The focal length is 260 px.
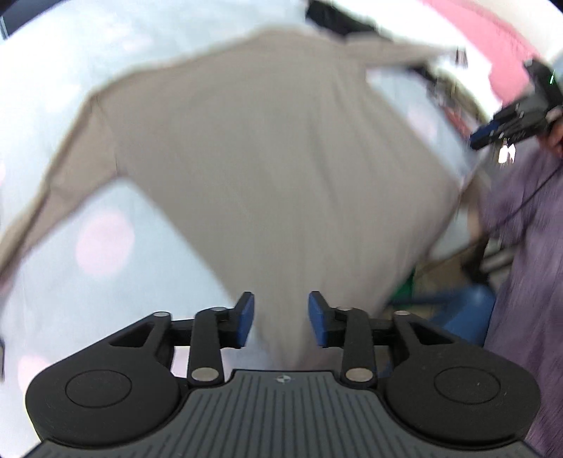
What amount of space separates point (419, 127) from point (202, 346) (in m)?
0.426

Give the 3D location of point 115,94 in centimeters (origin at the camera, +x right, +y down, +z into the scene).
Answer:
(-24.2, -20.5, 28.3)

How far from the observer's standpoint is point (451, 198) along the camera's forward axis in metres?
0.321

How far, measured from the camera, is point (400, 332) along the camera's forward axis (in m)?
0.081

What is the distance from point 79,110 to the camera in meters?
0.265

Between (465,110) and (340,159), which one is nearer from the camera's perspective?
(340,159)

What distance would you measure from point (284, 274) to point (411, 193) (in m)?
0.192

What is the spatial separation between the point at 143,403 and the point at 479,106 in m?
0.680

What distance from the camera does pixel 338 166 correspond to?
0.288m

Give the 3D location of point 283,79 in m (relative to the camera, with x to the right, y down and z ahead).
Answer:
(0.002, -0.230, 0.339)

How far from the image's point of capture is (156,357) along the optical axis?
0.068 meters

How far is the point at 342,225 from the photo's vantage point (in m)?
0.262

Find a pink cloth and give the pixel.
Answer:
(493, 46)

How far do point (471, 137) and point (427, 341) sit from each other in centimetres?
42.6

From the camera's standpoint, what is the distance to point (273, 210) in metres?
0.253

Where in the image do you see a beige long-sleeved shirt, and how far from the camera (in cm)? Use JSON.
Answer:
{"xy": [267, 159], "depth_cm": 27.4}

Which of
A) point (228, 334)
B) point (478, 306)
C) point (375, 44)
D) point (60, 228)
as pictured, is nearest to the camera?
point (228, 334)

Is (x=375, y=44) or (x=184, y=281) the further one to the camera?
(x=375, y=44)

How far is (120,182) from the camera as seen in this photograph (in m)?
0.238

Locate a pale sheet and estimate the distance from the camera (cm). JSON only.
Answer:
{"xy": [88, 247], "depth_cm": 20.9}
